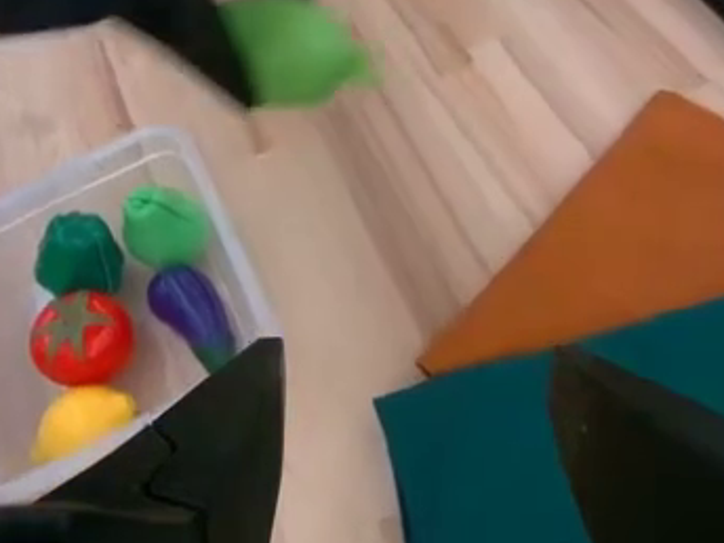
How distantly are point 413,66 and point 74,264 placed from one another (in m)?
0.258

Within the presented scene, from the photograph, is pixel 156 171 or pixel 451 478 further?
pixel 156 171

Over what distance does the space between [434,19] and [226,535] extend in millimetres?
473

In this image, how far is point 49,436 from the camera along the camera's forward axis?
1.139ft

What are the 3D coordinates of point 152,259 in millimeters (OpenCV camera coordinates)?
(-122, -7, 395)

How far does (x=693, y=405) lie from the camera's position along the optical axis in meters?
0.087

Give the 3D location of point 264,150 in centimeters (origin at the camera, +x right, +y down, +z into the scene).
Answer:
(-6.6, -8.2, 45.9)

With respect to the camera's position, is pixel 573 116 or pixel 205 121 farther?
pixel 205 121

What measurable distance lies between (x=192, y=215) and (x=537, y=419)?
0.222 m

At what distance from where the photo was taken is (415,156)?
0.441 m

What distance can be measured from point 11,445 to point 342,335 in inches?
7.90

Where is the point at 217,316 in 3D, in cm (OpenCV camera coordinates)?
(-8.0, 2.5, 37.8)

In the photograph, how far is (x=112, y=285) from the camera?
0.404 m

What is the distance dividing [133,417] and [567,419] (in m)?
0.304

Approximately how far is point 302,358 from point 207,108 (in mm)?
202

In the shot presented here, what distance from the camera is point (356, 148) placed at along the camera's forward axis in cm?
44.9

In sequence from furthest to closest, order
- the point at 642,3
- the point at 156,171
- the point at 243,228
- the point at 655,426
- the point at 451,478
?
the point at 642,3 > the point at 243,228 > the point at 156,171 > the point at 451,478 > the point at 655,426

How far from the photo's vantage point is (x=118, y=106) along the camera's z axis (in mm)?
493

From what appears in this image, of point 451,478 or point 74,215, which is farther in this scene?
point 74,215

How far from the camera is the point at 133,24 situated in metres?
0.247

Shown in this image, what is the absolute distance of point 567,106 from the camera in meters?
0.443

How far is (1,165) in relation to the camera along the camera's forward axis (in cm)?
48.3

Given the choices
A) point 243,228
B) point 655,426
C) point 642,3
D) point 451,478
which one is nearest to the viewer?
point 655,426
